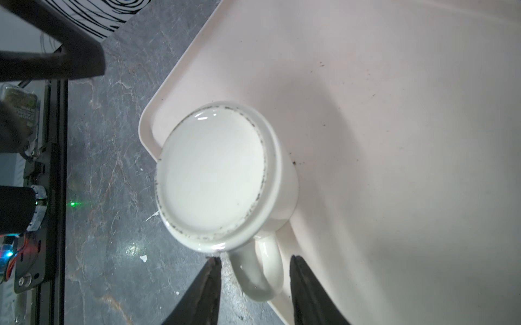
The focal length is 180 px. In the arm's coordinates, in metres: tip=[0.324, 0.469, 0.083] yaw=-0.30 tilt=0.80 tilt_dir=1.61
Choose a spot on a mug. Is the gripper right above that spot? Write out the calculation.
Mug: pixel (226, 182)
Going straight down, the gripper lands at: (253, 264)
Gap right in the picture ≈ -0.009 m
Gap up in the picture ≈ 0.039 m
Picture right, in the arm's axes = (cos(yaw), sin(yaw)) = (cos(-0.30), sin(-0.30)) = (0.955, -0.296)
Picture up, in the arm's axes = (-sin(yaw), cos(yaw)) = (0.296, 0.955)
Move = gap right · picture right + gap up · picture up = -0.009 · (0.955, -0.296) + 0.039 · (0.296, 0.955) = (0.003, 0.040) m
Goal = tip + move = (0.324, 0.469) + (0.003, 0.040) = (0.327, 0.509) m
Distance to move = √(0.003² + 0.040²) = 0.040 m
Lined up (within 0.02 m)? 0.040 ≥ 0.02, so no
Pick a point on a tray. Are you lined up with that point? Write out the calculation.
Tray: pixel (382, 85)
Going straight down, the gripper lands at: (253, 264)
Gap right in the picture ≈ 0.097 m
Gap up in the picture ≈ 0.122 m
Picture right, in the arm's axes = (cos(yaw), sin(yaw)) = (cos(-0.30), sin(-0.30)) = (0.955, -0.296)
Picture up, in the arm's axes = (-sin(yaw), cos(yaw)) = (0.296, 0.955)
Move = gap right · picture right + gap up · picture up = 0.097 · (0.955, -0.296) + 0.122 · (0.296, 0.955) = (0.129, 0.088) m
Goal = tip + move = (0.324, 0.469) + (0.129, 0.088) = (0.453, 0.557) m
Distance to move = √(0.129² + 0.088²) = 0.156 m
Lined up (within 0.02 m)? 0.156 ≥ 0.02, so no
